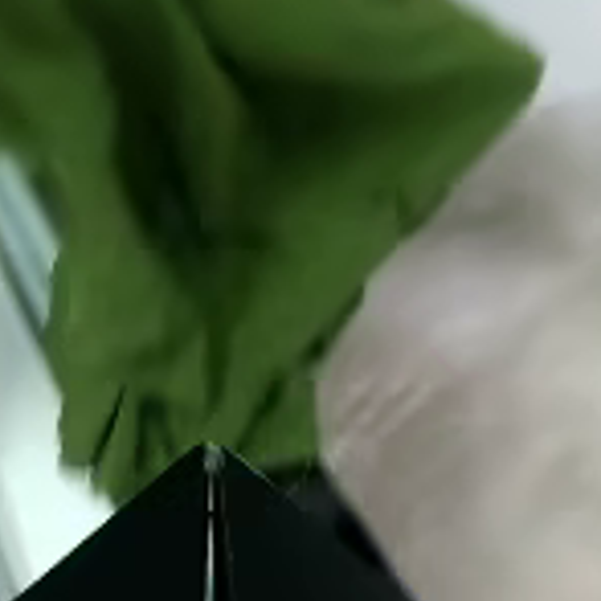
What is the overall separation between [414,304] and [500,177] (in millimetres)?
78

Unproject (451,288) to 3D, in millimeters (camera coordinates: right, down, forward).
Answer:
(73, -6, 465)

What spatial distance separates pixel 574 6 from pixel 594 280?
171 mm

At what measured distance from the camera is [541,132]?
49.5 centimetres

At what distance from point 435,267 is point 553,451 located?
114mm

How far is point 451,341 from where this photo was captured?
0.45 m

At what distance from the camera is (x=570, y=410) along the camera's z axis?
0.41 m

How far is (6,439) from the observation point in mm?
604

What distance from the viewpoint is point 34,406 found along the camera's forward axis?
1.974 feet

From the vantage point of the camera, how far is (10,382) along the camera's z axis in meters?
0.62

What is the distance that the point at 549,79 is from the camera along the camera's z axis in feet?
1.67

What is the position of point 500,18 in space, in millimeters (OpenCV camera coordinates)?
(109, -155, 545)

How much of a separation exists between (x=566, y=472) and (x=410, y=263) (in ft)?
0.44

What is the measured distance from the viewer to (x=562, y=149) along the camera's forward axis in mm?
485

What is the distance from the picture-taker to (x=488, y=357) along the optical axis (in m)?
0.44

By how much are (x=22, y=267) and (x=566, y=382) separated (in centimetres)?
41.3

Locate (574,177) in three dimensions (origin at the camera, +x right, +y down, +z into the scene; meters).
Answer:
(0.130, -0.058, 0.469)
